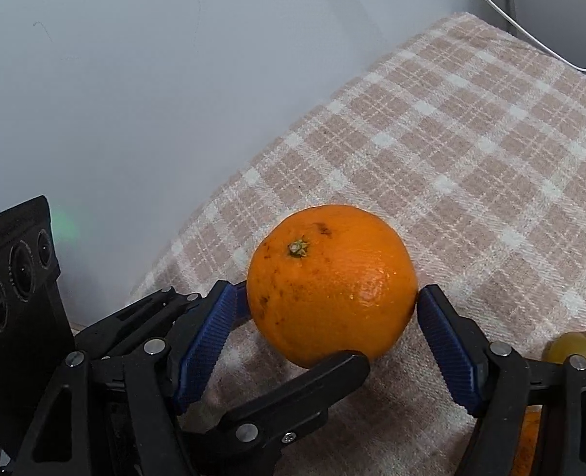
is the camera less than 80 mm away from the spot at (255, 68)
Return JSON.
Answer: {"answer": false}
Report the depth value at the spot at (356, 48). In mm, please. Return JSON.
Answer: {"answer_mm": 193}
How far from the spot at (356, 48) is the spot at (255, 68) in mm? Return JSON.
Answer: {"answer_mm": 85}
